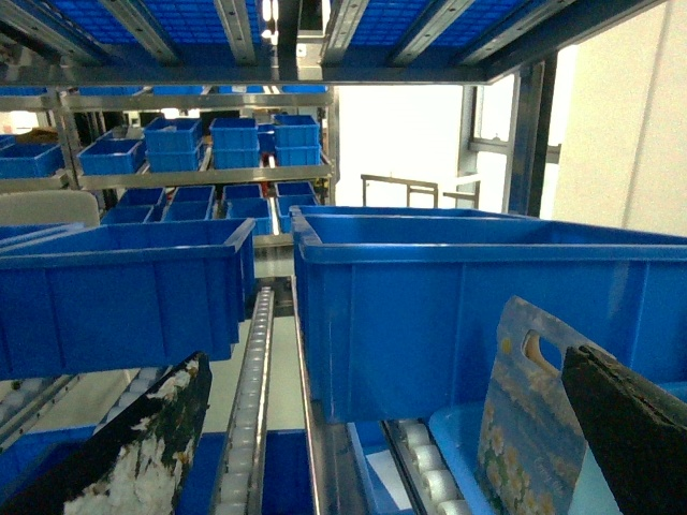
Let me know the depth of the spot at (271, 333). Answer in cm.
About 75.7 centimetres.
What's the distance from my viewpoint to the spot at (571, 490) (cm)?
The camera is 22.7 centimetres from the spot at (571, 490).
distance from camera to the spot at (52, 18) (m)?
The camera is 0.646 metres from the spot at (52, 18).
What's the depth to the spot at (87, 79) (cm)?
About 81.1 centimetres from the camera.
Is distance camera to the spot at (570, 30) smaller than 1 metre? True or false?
true
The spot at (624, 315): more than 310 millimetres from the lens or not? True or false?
true
